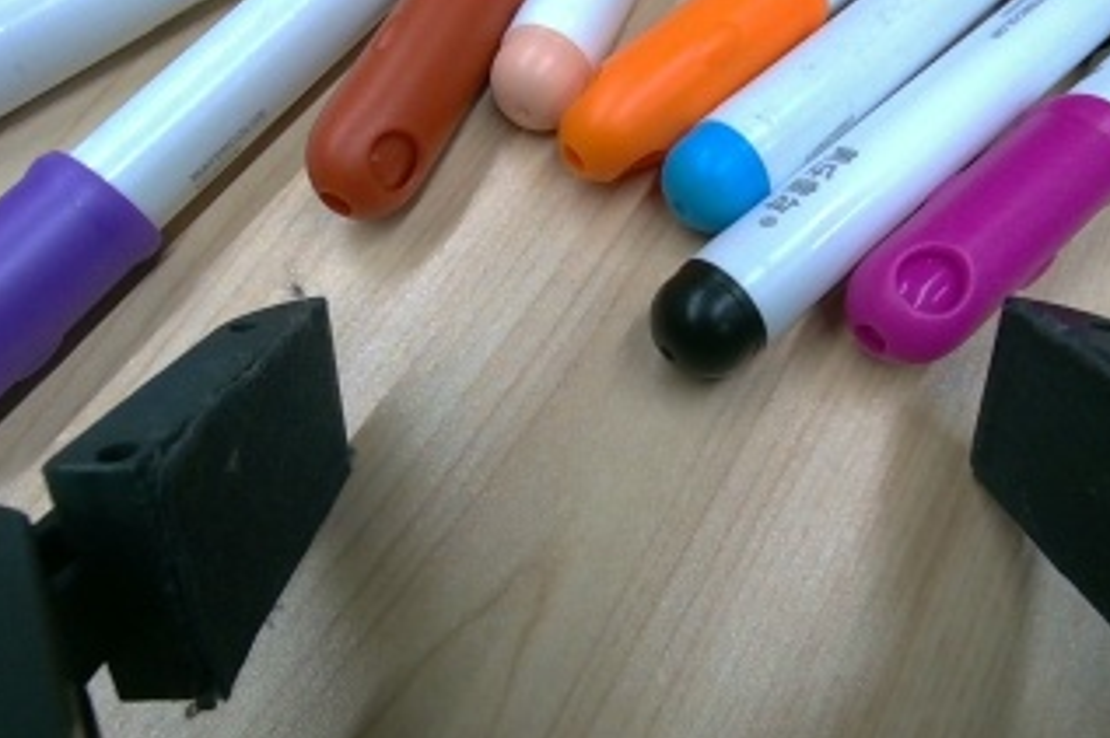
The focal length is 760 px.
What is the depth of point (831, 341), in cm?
10.6
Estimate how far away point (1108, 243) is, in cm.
11.3
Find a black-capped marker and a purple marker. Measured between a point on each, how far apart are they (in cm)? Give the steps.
Black-capped marker: at (712, 316), depth ≈ 9.3 cm
Purple marker: at (5, 271), depth ≈ 9.4 cm
Gap across the image ≈ 8.9 cm
Depth gap = 9.4 − 9.3 = 0.1 cm
Straight-line distance = √(gap across the image² + depth gap²) = √(8.9² + 0.1²) = 8.9 cm
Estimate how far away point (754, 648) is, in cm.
9.0
